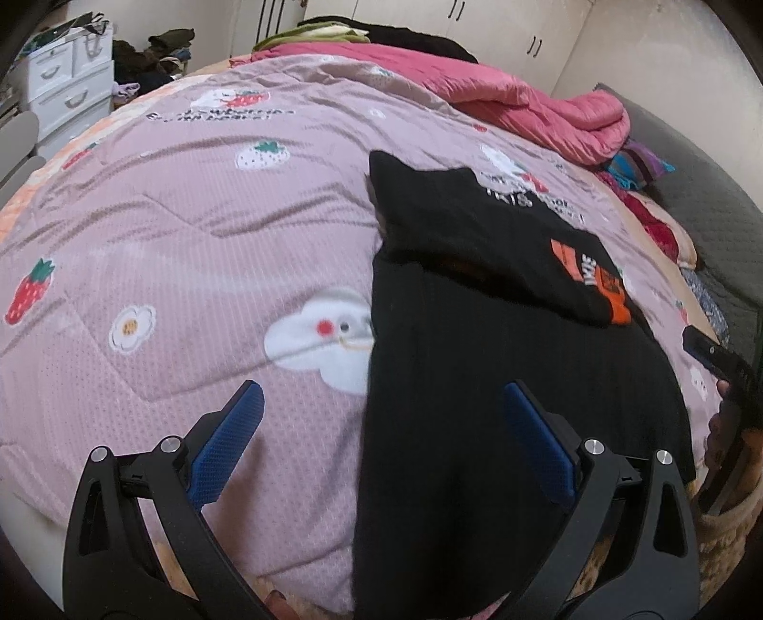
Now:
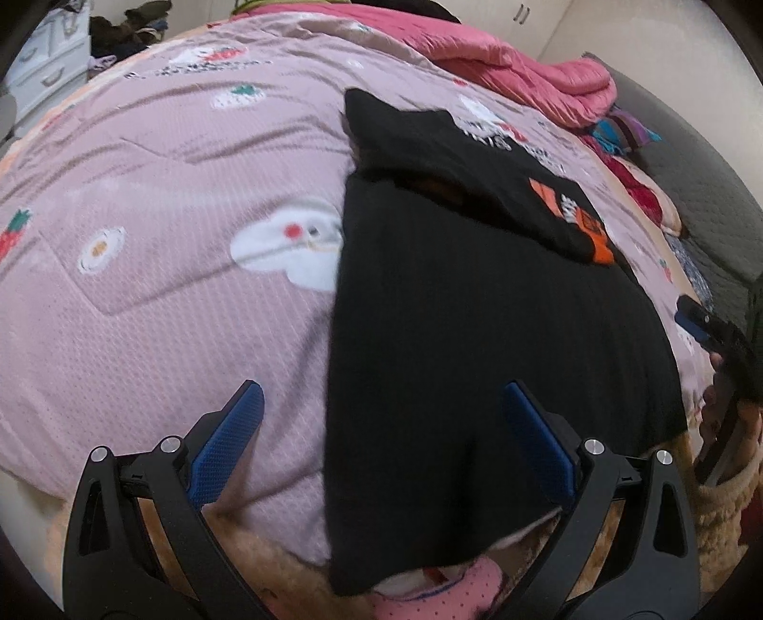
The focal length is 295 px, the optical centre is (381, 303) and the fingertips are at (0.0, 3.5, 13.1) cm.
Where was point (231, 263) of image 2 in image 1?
[266, 361]
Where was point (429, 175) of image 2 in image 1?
[454, 256]
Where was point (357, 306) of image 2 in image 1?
[387, 404]
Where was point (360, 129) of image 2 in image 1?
[386, 203]
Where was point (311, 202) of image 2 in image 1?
[341, 293]
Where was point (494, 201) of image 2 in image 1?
[516, 279]
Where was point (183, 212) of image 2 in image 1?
[214, 298]
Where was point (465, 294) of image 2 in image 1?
[486, 386]
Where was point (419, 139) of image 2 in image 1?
[444, 209]
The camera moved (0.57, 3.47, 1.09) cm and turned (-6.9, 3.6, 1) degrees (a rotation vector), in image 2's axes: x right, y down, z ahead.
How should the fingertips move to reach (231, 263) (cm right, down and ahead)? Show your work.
Match in image 1: (266, 361)
Lens distortion: too large to triangulate
Depth by eye ≈ 13.7 cm
Right of the camera ≈ -7.7 cm
Down from the camera ≈ -2.1 cm
From the fingertips = (right, down, depth) − fingertips = (-7.7, -2.1, 13.7) − (0.0, 3.5, 13.1) = (-7.7, -5.6, 0.6) cm
Would closing now pinch that exact spot? no
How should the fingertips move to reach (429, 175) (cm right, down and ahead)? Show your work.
Match in image 1: (454, 256)
Lens distortion: too large to triangulate
Depth by eye ≈ 21.2 cm
Right of the camera ≈ 3.8 cm
Down from the camera ≈ -10.0 cm
From the fingertips = (right, down, depth) − fingertips = (3.8, -10.0, 21.2) − (0.0, 3.5, 13.1) = (3.8, -13.5, 8.1) cm
Would closing now pinch that exact spot? no
